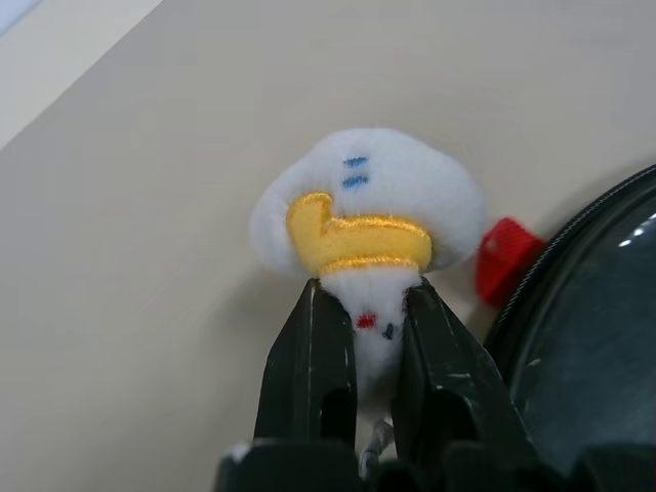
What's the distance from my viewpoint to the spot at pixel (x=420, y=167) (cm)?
8.3 centimetres from the camera.
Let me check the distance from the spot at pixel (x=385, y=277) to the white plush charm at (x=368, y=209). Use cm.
roughly 1.4 centimetres
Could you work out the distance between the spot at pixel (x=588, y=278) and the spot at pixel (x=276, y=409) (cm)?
I'd say 9.8 centimetres.
